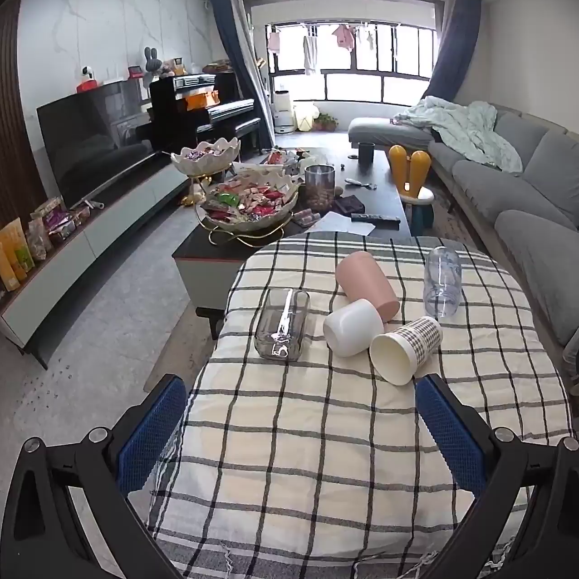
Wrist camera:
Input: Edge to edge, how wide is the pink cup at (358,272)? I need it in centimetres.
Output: I'd put it at 6.5 cm.
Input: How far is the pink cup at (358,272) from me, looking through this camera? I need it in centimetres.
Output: About 42.1 cm.
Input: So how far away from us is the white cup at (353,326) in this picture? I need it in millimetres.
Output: Around 353 mm.
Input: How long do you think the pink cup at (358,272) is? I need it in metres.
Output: It measures roughly 0.118 m.
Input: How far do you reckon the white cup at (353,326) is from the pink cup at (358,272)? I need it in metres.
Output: roughly 0.103 m
